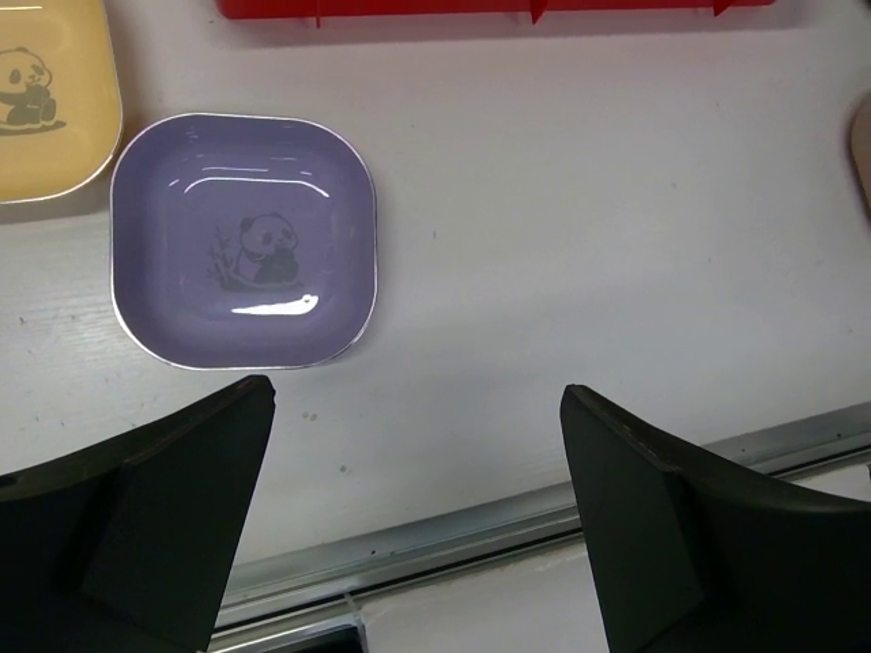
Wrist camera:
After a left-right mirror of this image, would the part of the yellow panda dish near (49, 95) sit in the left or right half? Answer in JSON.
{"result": "right"}
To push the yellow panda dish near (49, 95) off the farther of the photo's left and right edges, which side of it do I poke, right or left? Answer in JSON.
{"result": "left"}
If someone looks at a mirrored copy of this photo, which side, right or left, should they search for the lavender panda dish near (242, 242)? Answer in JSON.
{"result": "right"}
